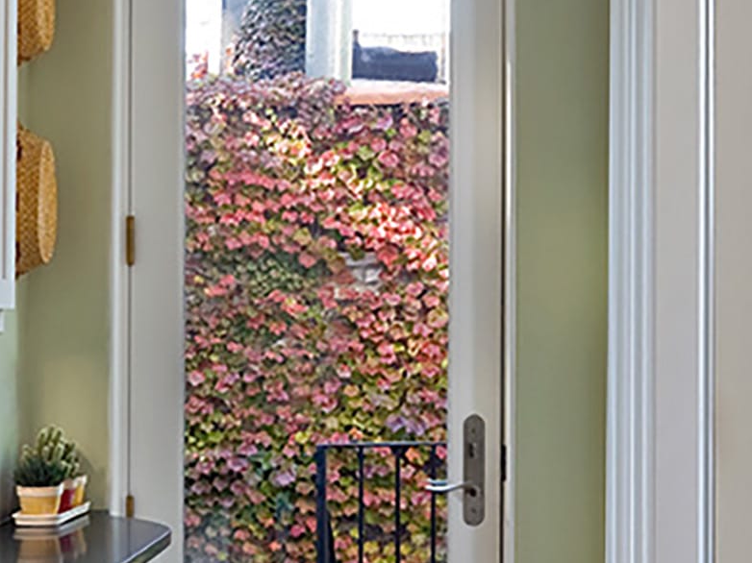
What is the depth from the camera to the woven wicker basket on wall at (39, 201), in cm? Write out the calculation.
Edges: (26, 128), (25, 274)
Real size across the view ≈ 29.0 cm
Apparent size = √((26 − 25)² + (274 − 128)²) = 146 px
Focal length ≈ 1800 px
Depth = focal length × real size ÷ apparent size = 1800 × 29.0 ÷ 146 = 357.5 cm
